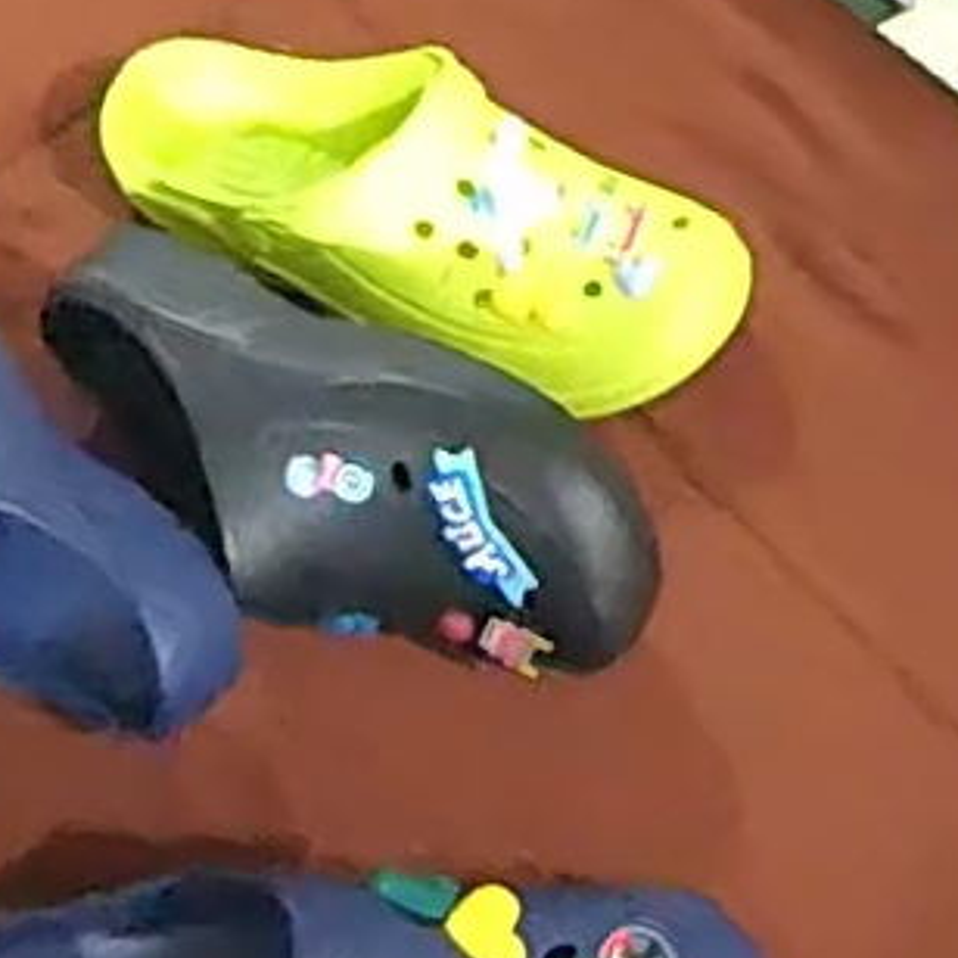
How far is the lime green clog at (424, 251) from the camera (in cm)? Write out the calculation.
Edges: (127, 58), (725, 347)
Real size ~ 28.6 cm
Size in pixels = sqrt((725 - 127)**2 + (347 - 58)**2) = 664 px
Focal length ~ 1790 px
Distance = focal length * real size / size in pixels = 1790 * 28.6 / 664 = 77.1 cm
